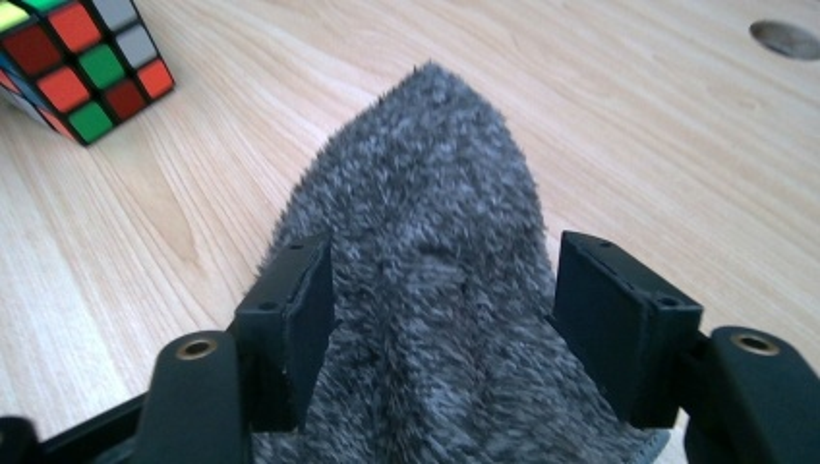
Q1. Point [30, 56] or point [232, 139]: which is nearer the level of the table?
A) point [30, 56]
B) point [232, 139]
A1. B)

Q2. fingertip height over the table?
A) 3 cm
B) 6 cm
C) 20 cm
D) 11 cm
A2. B)

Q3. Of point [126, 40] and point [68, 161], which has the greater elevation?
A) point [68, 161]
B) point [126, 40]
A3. B)

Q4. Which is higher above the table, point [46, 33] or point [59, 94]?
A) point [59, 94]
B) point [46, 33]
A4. B)

